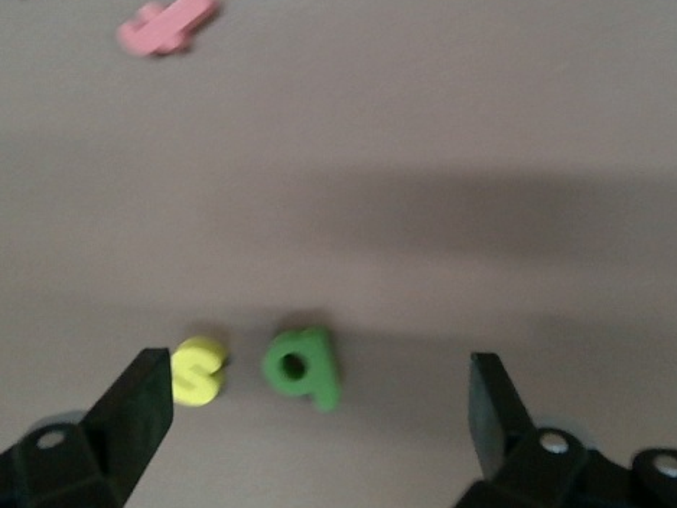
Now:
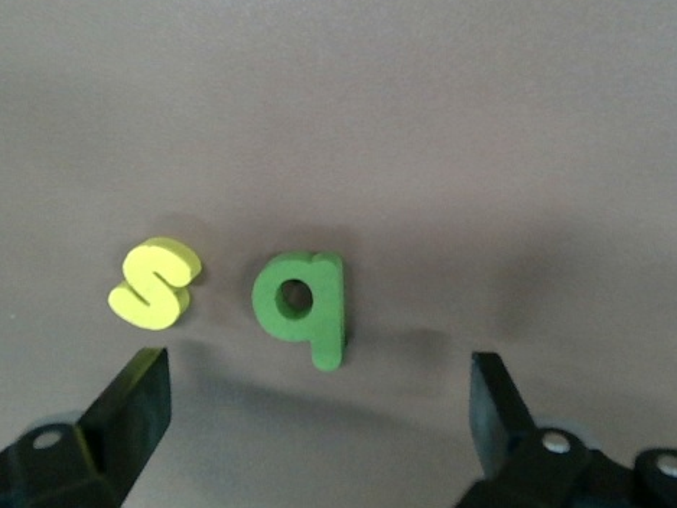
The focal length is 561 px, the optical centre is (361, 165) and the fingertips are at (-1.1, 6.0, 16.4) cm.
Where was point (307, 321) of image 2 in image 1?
[306, 379]
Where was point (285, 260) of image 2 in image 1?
[282, 341]
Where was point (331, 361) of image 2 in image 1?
[328, 403]
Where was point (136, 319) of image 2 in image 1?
[186, 399]
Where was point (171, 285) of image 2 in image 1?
[206, 372]
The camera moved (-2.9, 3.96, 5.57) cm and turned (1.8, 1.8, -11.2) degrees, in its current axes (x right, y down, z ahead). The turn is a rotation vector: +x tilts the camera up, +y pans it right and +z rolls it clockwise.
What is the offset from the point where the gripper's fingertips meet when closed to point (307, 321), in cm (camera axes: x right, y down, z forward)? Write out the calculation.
Match in image 1: (306, 379)
Lens distortion: small
With the camera's turn undone = (306, 379) rotated by (-1.8, -1.8, 11.2) degrees = (244, 384)
Parallax in x = 244 - 307 = -63 px
Pixels from centre = 244 - 361 = -117 px
Depth = (focal length * move right - pixels from centre * move ahead) / parallax = (561 * (-2.9) - (-117) * 5.57) / (-63) = (-1626.9 - (-651.69)) / (-63) = -975.21 / (-63) = 15.5 cm
Right of the camera = (x - centre x) * depth / focal length = (307 - 361) * 15.5 / 561 = -1.5 cm
Down from the camera = (y - centre y) * depth / focal length = (321 - 165) * 15.5 / 561 = 4.3 cm
Offset = (right, down, depth) - fingertips = (-1.5, 4.3, 15.5) - (-1.1, 6.0, 16.4) = (-0.4, -1.7, -0.9) cm
Between the fingers? maybe
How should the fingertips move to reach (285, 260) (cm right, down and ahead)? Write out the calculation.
Match in image 1: (282, 341)
Lens distortion: small
With the camera's turn undone = (282, 341) rotated by (-1.8, -1.8, 11.2) degrees = (228, 341)
Parallax in y = 341 - 260 = 81 px
Pixels from centre = 341 - 165 = 176 px
Depth = (focal length * move down - pixels from centre * move ahead) / parallax = (561 * 3.96 - 176 * 5.57) / 81 = (2221.56 - 980.32) / 81 = 1241.24 / 81 = 15.3 cm
Right of the camera = (x - centre x) * depth / focal length = (285 - 361) * 15.3 / 561 = -2.1 cm
Down from the camera = (y - centre y) * depth / focal length = (260 - 165) * 15.3 / 561 = 2.6 cm
Offset = (right, down, depth) - fingertips = (-2.1, 2.6, 15.3) - (-1.1, 6.0, 16.4) = (-1.0, -3.4, -1.1) cm
Between the fingers? no
